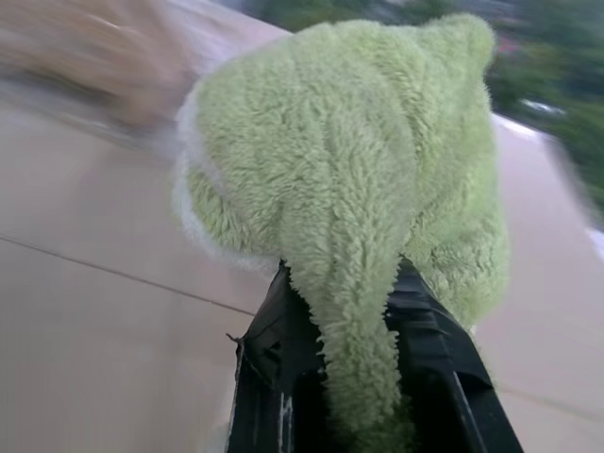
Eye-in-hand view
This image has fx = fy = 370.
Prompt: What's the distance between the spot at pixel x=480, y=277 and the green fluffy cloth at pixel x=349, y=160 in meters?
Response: The spot at pixel x=480, y=277 and the green fluffy cloth at pixel x=349, y=160 are 0.058 metres apart.

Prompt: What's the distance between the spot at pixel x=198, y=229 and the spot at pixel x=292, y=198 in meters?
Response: The spot at pixel x=198, y=229 and the spot at pixel x=292, y=198 are 0.027 metres apart.

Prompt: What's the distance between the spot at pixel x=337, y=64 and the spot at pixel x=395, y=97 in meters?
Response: The spot at pixel x=337, y=64 and the spot at pixel x=395, y=97 are 0.013 metres apart.

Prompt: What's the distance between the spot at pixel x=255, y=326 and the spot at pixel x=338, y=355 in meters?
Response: The spot at pixel x=255, y=326 and the spot at pixel x=338, y=355 are 0.015 metres apart.

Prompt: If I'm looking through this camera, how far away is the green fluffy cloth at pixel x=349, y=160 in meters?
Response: In camera coordinates, the green fluffy cloth at pixel x=349, y=160 has a depth of 0.063 metres.

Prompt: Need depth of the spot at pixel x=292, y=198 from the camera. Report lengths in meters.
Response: The camera sees the spot at pixel x=292, y=198 at a depth of 0.064 metres.

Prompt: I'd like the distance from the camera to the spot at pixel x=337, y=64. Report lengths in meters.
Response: The picture puts the spot at pixel x=337, y=64 at a depth of 0.072 metres.

